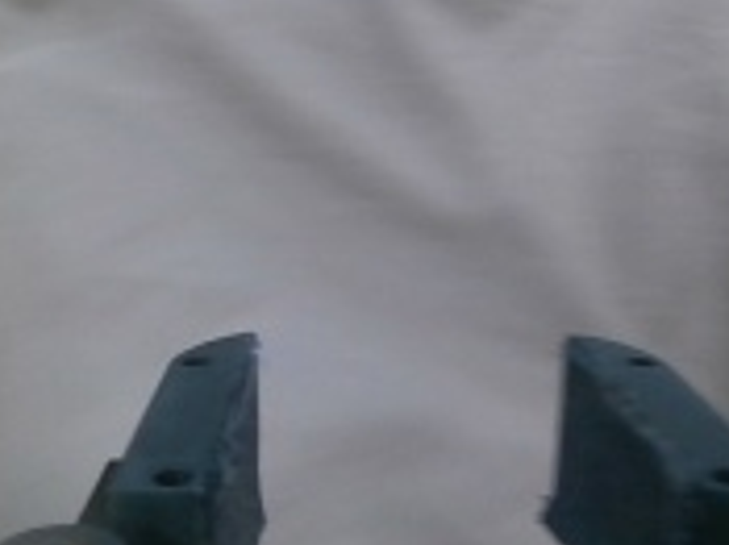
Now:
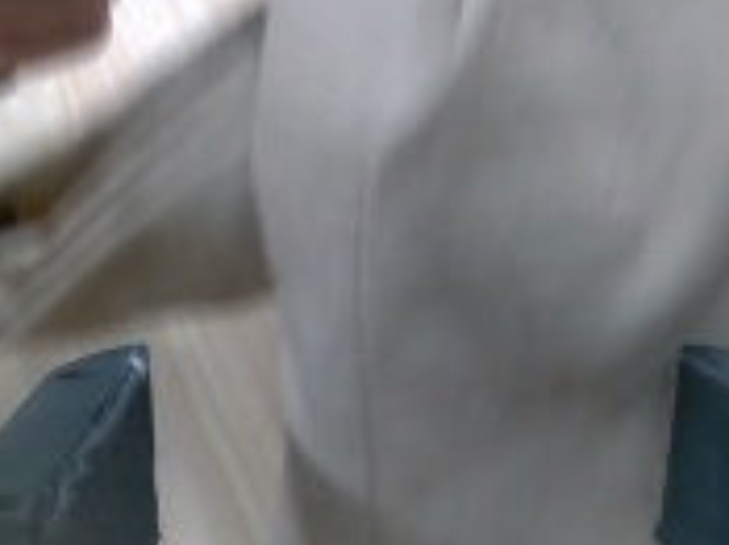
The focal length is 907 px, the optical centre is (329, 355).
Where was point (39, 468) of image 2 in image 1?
on the gripper
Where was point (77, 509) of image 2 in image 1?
on the gripper
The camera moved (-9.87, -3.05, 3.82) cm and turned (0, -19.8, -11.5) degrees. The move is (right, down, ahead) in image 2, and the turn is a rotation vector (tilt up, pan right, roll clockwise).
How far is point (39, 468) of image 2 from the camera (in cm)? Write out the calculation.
Same point in image 1: it moves with the camera, so can't triangulate
Depth by eye: about 7.7 cm
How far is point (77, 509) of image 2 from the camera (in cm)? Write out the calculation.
Same point in image 1: it moves with the camera, so can't triangulate
Depth by eye: about 7.8 cm
